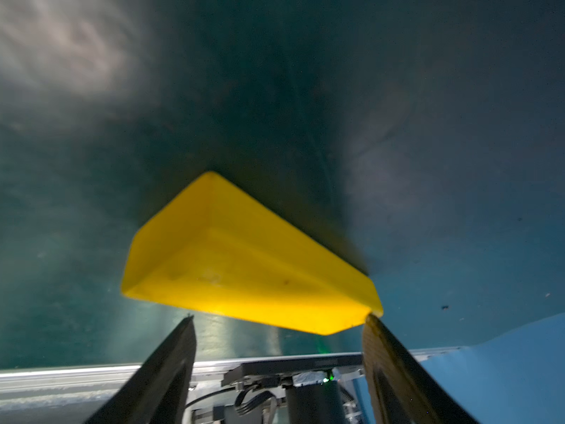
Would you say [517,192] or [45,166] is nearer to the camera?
[45,166]

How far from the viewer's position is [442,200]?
7.6cm

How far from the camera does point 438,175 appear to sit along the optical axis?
65 millimetres

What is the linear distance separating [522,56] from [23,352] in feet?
0.668

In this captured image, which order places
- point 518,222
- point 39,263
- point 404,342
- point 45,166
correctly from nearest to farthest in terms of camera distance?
1. point 45,166
2. point 39,263
3. point 518,222
4. point 404,342

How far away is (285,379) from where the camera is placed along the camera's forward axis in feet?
0.904

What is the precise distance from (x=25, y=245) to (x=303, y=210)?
72mm

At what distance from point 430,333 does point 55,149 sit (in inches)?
12.83

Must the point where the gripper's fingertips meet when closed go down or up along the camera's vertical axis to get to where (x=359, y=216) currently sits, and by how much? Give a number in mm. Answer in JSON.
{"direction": "up", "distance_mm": 46}

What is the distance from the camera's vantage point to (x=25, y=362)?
4.90 inches

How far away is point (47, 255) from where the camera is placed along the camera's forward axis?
62 millimetres

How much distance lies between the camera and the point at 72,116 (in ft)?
0.122

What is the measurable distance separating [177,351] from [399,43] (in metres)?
0.097

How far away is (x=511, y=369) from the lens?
1.253 ft

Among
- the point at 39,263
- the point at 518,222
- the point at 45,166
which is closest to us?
the point at 45,166

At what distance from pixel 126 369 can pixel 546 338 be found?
528mm

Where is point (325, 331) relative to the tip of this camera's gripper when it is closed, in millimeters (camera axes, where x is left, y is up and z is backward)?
(-22, -2, -12)

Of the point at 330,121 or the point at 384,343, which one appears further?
the point at 384,343

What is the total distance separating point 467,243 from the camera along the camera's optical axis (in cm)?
10.4

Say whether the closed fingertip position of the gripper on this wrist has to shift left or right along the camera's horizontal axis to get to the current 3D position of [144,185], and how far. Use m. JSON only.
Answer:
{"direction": "left", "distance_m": 0.027}

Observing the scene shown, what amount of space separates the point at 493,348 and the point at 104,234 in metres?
0.549

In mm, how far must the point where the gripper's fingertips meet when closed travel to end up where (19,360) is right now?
138

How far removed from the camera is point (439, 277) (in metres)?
0.131

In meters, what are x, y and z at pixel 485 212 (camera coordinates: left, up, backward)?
(-0.071, 0.000, -0.086)

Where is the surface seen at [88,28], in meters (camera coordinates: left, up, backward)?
(0.026, 0.023, -0.030)

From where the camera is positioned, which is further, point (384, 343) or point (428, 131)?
point (384, 343)

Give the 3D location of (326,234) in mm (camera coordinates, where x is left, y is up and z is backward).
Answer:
(-14, -7, -79)
